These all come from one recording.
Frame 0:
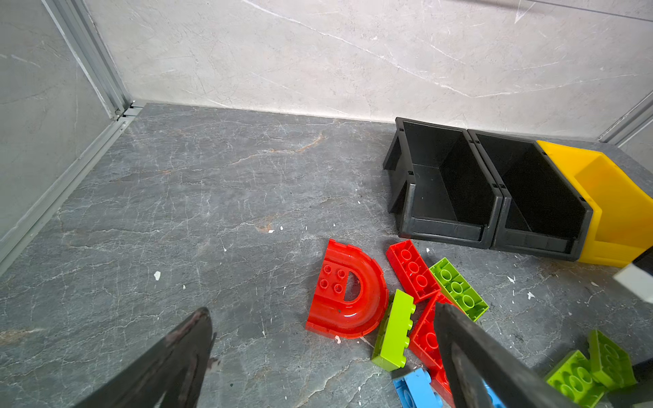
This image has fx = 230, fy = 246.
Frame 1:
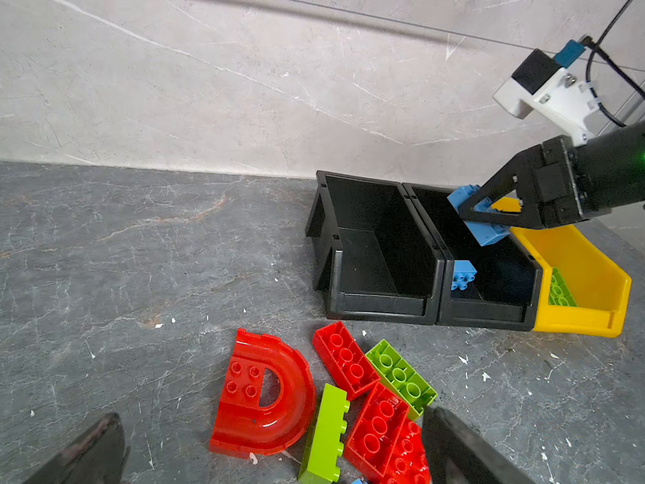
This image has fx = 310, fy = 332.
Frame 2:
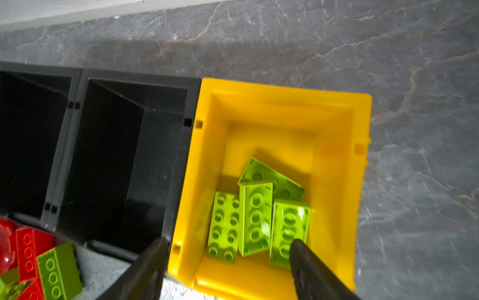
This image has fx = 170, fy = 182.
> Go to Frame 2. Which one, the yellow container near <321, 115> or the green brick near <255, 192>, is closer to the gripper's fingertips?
The green brick.
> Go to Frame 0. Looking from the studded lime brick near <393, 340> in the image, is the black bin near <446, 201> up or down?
Up.
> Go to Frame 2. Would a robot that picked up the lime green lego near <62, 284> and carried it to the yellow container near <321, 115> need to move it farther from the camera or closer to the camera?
Closer.
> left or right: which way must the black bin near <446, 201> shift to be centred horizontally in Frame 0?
Left.
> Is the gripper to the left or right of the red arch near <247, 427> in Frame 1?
Right.
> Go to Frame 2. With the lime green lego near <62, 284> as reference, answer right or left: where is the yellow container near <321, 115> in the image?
Right.
